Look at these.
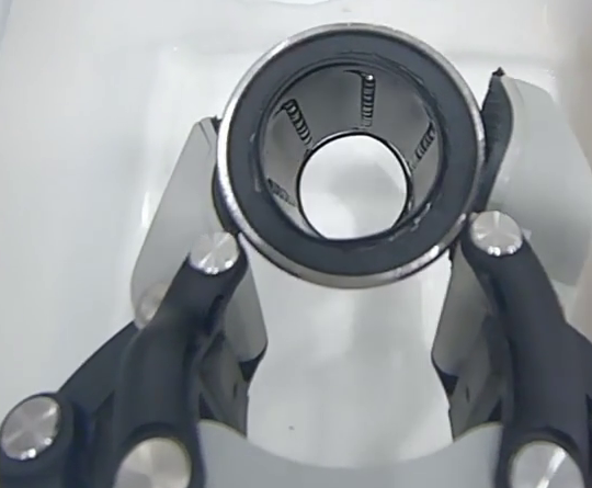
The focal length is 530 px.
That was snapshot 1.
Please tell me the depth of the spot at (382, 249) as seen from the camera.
About 100 mm
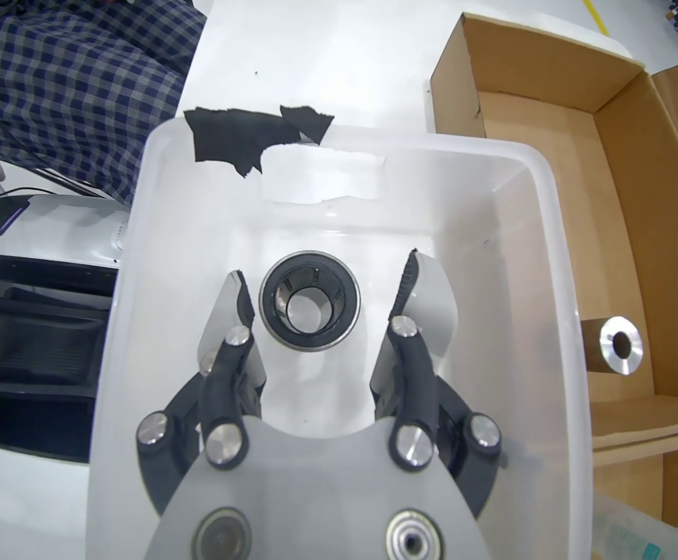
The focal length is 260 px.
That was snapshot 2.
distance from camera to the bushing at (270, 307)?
About 123 mm
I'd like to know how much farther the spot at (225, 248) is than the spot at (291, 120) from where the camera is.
About 84 mm
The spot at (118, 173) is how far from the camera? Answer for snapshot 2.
About 335 mm
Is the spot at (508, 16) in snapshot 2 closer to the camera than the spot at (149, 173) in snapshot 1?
Nope
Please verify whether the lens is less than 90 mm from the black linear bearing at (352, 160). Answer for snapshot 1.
Nope
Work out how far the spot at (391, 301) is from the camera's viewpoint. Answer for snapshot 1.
About 204 mm
